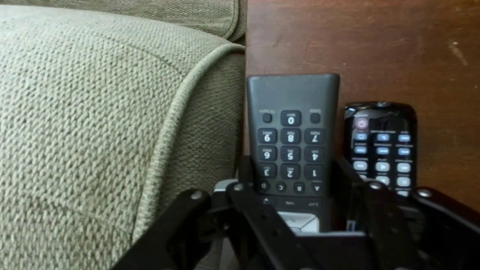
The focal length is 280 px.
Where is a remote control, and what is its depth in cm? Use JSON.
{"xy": [291, 150], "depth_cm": 15.4}
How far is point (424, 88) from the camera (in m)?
0.210
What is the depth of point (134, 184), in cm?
13.0
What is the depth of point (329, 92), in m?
0.147
